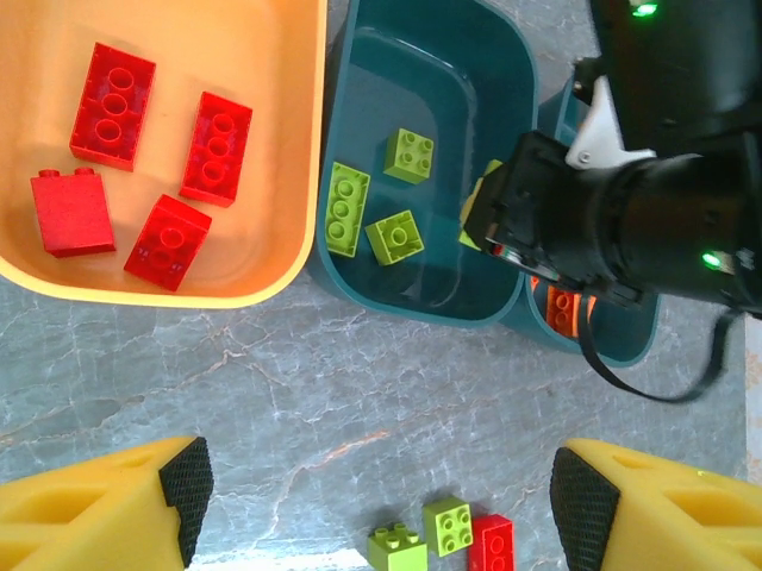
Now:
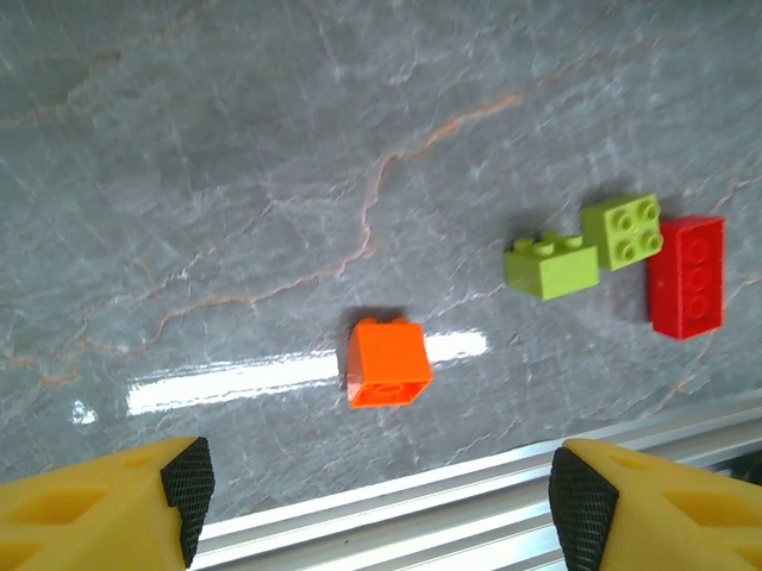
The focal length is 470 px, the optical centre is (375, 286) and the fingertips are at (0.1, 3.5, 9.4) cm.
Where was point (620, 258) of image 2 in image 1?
[445, 549]
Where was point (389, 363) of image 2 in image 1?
out of view
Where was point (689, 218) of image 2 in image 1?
[495, 517]
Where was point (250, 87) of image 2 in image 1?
[219, 421]
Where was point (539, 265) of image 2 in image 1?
[388, 556]
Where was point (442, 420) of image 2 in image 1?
out of view
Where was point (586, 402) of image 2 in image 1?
out of view
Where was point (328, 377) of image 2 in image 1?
out of view
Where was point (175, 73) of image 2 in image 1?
[175, 410]
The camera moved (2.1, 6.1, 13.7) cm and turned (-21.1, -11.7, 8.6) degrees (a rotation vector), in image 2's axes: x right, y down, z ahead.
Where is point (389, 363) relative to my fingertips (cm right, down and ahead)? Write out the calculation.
Same point in image 1: out of view, so can't triangulate
Estimated depth ≈ 20.5 cm
Right of the camera = (x - centre x) * depth / focal length = (389 - 375) * 20.5 / 470 = 0.6 cm
Down from the camera = (y - centre y) * depth / focal length = (363 - 286) * 20.5 / 470 = 3.4 cm
From the fingertips = (right, down, depth) - fingertips = (0.6, 3.4, 20.5) - (0.1, 3.5, 9.4) = (0.5, -0.1, 11.1) cm
Between the fingers? no
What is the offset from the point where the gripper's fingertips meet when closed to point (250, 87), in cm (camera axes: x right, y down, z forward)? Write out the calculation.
Same point in image 1: (219, 421)
Lens distortion: small
Without the rotation = (219, 421) rotated by (21.1, 11.7, -8.6) degrees = (332, 256)
Parallax in y = 256 - 87 = 169 px
Pixels from centre = 256 - 286 = -30 px
Depth = (focal length * move down - pixels from centre * move ahead) / parallax = (470 * 6.1 - (-30) * 13.7) / 169 = (2867 - (-411)) / 169 = 3278 / 169 = 19.4 cm
Right of the camera = (x - centre x) * depth / focal length = (250 - 375) * 19.4 / 470 = -5.2 cm
Down from the camera = (y - centre y) * depth / focal length = (87 - 286) * 19.4 / 470 = -8.2 cm
From the fingertips = (right, down, depth) - fingertips = (-5.2, -8.2, 19.4) - (0.1, 3.5, 9.4) = (-5.3, -11.7, 10.0) cm
Between the fingers? no
